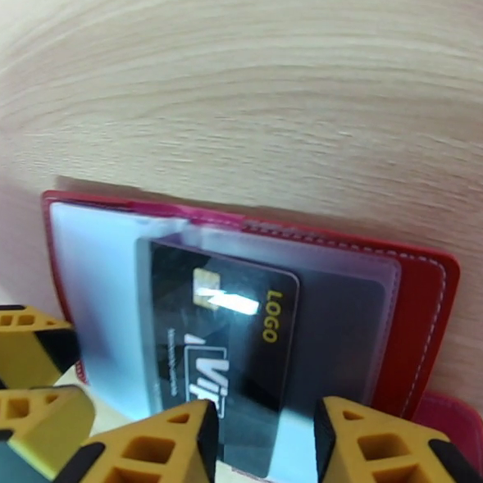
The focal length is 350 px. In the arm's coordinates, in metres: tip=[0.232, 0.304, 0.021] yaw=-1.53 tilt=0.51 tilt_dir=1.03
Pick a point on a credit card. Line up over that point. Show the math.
Credit card: pixel (224, 312)
Where the gripper would land: (280, 400)
Gap right in the image ≈ -0.018 m
Gap up in the image ≈ 0.027 m
Image right, in the arm's axes = (cos(yaw), sin(yaw)) = (cos(-1.53), sin(-1.53)) = (0.041, -0.999)
Image up, in the arm's axes = (-sin(yaw), cos(yaw)) = (0.999, 0.041)
Move = gap right × image right + gap up × image up = -0.018 × (0.041, -0.999) + 0.027 × (0.999, 0.041) = (0.026, 0.019) m
Goal = tip + move = (0.232, 0.304) + (0.026, 0.019) = (0.258, 0.323) m
Distance to move = √(0.026² + 0.019²) = 0.032 m
Lined up to begin with (within 0.02 m)? 0.032 ≥ 0.02, so no
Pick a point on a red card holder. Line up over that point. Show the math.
Red card holder: pixel (429, 271)
Where the gripper would land: (280, 400)
Gap right in the image ≈ 0.036 m
Gap up in the image ≈ 0.044 m
Image right, in the arm's axes = (cos(yaw), sin(yaw)) = (cos(-1.53), sin(-1.53)) = (0.041, -0.999)
Image up, in the arm's axes = (-sin(yaw), cos(yaw)) = (0.999, 0.041)
Move = gap right × image right + gap up × image up = 0.036 × (0.041, -0.999) + 0.044 × (0.999, 0.041) = (0.045, -0.034) m
Goal = tip + move = (0.232, 0.304) + (0.045, -0.034) = (0.277, 0.270) m
Distance to move = √(0.045² + (-0.034)²) = 0.056 m
Lined up to begin with (within 0.02 m)? 0.056 ≥ 0.02, so no
